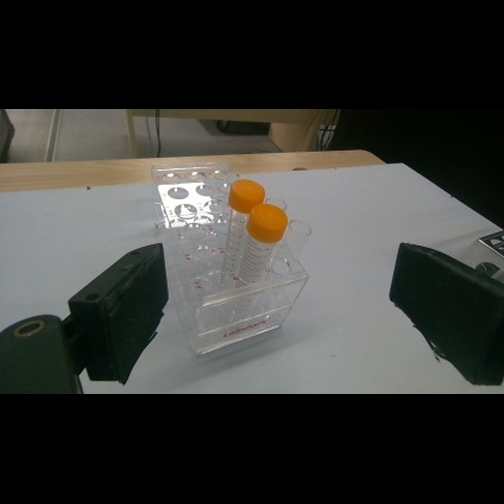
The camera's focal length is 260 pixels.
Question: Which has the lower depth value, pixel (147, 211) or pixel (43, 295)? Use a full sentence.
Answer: Of pixel (147, 211) and pixel (43, 295), the shallower in depth is pixel (43, 295).

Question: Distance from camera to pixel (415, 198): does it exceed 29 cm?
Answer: Yes

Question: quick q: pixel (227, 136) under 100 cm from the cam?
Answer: No

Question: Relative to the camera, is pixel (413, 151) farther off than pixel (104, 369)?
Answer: Yes

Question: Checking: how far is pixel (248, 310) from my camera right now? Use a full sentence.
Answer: The distance between the camera and pixel (248, 310) comes out to 18.0 cm.

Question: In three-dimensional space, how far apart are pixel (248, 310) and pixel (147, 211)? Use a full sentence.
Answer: Measured point to point, pixel (248, 310) and pixel (147, 211) are 19.2 cm apart.

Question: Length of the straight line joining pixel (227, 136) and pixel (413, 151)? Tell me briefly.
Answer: Pixel (227, 136) and pixel (413, 151) sit about 149.1 cm from each other.

